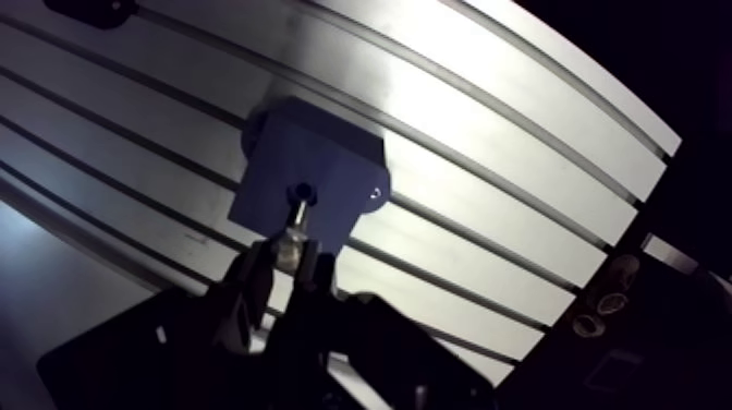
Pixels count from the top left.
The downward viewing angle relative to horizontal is 67 degrees.
